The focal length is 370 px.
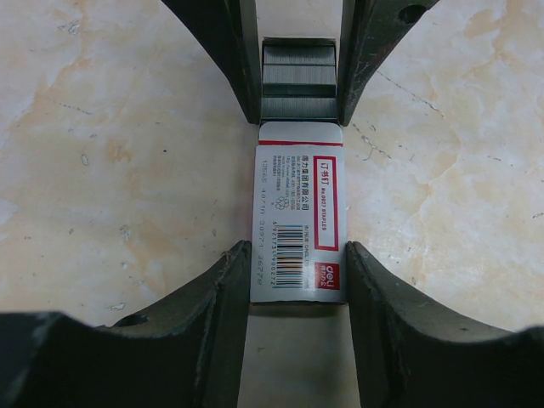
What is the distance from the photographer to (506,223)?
0.157 metres

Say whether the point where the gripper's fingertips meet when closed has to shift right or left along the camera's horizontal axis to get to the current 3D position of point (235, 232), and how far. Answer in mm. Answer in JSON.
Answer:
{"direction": "left", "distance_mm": 26}

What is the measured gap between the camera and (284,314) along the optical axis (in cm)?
14.5

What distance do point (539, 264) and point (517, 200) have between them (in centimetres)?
3.1

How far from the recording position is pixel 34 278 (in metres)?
0.154

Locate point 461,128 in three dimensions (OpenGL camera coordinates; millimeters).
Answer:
(95, 38, -178)

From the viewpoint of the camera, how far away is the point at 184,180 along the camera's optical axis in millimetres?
170

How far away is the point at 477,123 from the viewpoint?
0.179 metres

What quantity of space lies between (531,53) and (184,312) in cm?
23.1

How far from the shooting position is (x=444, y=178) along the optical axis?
0.167 m

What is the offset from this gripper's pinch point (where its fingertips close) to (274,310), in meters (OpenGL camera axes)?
(-0.010, -0.023, 0.003)

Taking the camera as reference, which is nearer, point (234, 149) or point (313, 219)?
point (313, 219)

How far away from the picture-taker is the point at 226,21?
4.28 inches

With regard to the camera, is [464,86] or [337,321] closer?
[337,321]

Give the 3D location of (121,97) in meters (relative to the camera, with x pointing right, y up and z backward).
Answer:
(-0.075, 0.054, -0.190)

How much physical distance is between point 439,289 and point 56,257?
0.522ft

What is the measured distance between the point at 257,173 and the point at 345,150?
0.157ft

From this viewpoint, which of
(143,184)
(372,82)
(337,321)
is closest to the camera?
(337,321)

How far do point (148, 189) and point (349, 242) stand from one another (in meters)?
0.092

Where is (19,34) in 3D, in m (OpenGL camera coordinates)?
(-0.136, 0.092, -0.208)

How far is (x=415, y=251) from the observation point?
0.154 m

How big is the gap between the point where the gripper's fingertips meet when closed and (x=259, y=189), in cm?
3.0

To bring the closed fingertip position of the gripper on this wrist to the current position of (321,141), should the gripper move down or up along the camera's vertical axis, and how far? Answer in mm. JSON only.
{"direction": "up", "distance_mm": 47}

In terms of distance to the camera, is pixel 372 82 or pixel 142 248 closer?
pixel 142 248

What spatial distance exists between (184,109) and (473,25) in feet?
0.566

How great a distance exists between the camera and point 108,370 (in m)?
0.042

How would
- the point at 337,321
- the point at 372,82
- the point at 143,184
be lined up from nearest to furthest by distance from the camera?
the point at 337,321 → the point at 143,184 → the point at 372,82
